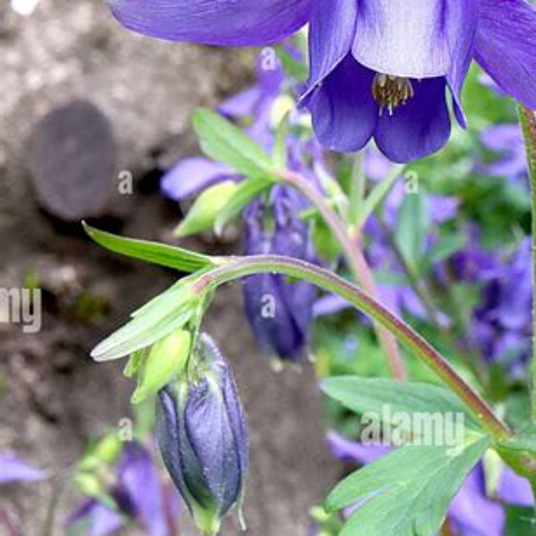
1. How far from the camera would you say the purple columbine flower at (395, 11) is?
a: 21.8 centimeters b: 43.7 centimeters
a: 21.8 centimeters
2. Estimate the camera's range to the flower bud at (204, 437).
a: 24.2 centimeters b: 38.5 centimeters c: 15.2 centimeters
a: 24.2 centimeters
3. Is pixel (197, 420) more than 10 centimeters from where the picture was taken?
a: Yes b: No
a: Yes
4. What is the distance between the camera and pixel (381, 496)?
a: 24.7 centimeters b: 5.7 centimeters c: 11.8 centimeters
a: 24.7 centimeters
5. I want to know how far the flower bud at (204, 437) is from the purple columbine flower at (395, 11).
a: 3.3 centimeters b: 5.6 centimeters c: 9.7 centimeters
b: 5.6 centimeters
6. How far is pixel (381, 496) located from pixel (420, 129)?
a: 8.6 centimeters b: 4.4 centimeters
b: 4.4 centimeters
